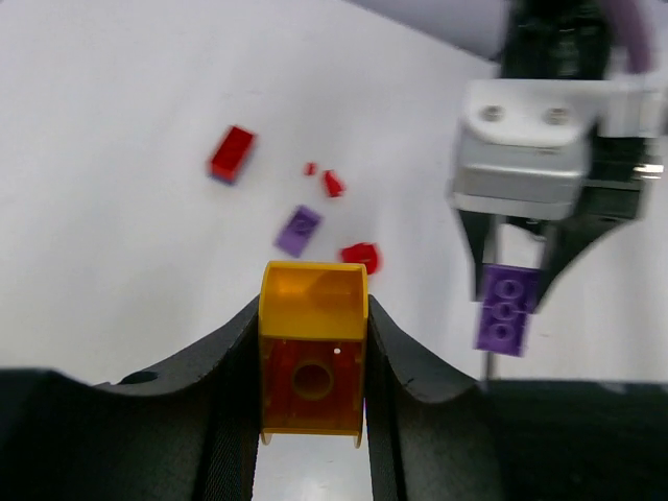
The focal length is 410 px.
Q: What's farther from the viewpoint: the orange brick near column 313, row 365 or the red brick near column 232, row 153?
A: The red brick.
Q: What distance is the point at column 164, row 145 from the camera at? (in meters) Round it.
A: 0.49 meters.
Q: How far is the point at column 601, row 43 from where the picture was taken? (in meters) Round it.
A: 0.19 meters.
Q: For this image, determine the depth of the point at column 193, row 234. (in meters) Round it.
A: 0.45 meters.
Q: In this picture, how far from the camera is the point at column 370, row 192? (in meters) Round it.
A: 0.54 meters.
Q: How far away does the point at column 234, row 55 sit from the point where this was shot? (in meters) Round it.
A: 0.57 meters.
